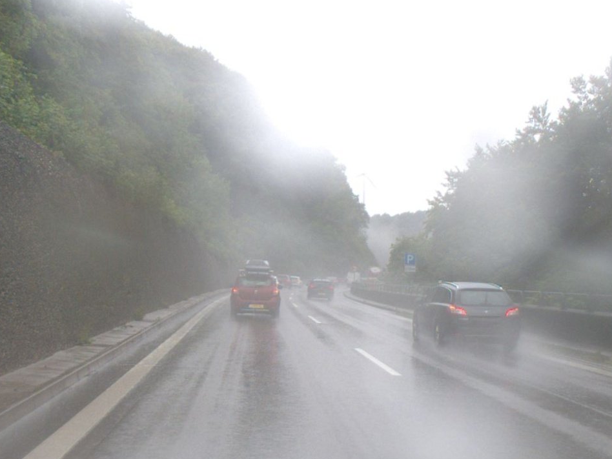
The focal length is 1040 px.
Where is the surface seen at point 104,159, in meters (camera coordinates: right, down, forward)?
(-5.71, -1.89, 29.60)

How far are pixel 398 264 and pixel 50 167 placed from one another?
3466 cm

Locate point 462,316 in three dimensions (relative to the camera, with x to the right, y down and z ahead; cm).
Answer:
(322, 170, 2146)

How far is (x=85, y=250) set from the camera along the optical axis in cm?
2273

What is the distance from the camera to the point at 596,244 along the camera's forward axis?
70.2 meters

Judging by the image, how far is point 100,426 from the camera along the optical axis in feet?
33.8

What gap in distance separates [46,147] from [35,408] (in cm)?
1442

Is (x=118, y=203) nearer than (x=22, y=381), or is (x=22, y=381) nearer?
(x=22, y=381)

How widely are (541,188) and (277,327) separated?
3395 cm

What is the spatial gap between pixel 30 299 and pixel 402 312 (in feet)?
111

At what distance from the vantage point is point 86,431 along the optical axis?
32.7ft

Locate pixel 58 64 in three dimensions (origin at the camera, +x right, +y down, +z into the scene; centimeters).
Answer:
(-1412, -899, 5965)

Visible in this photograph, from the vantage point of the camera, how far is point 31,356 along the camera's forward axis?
14.5 m

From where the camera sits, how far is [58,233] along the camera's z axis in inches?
778

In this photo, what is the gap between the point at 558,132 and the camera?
2791 inches

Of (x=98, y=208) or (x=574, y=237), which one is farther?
(x=574, y=237)

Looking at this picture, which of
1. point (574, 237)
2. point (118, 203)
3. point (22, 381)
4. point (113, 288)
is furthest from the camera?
point (574, 237)

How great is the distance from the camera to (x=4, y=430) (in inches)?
378

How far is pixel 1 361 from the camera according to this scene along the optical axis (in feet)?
42.2

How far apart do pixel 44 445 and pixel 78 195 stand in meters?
15.7

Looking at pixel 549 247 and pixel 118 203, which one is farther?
pixel 549 247

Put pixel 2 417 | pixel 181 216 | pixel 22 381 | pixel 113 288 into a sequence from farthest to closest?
pixel 181 216 > pixel 113 288 > pixel 22 381 > pixel 2 417

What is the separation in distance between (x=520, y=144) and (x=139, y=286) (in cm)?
4990
